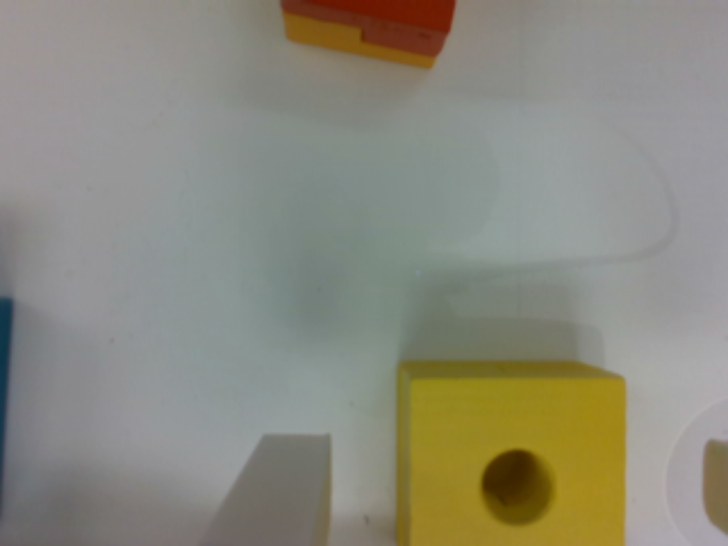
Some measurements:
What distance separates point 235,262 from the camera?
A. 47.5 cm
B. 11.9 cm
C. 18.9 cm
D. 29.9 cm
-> C
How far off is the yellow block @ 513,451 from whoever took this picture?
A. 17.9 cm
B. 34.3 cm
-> A
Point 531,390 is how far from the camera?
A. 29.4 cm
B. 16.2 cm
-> B
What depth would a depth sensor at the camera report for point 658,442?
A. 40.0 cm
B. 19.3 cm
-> B
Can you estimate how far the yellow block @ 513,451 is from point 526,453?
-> 0.8 cm.
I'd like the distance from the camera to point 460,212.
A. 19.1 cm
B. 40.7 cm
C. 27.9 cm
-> A
